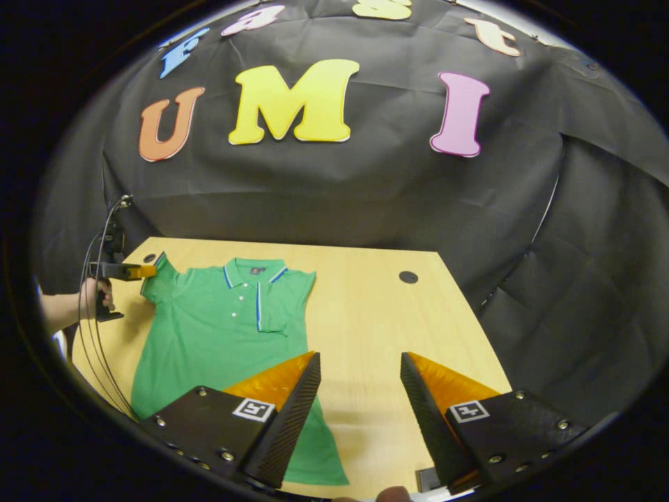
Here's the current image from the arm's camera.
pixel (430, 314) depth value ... 447mm.
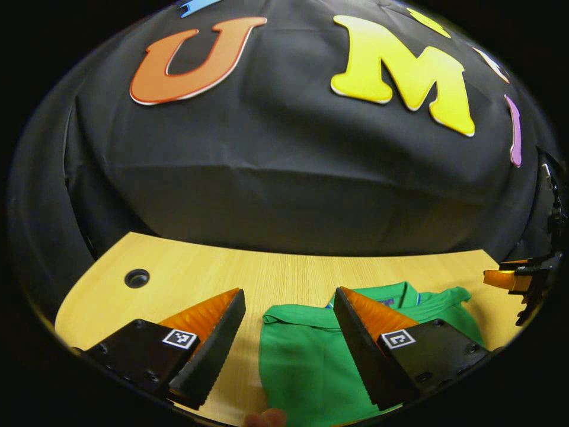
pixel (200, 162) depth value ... 296mm.
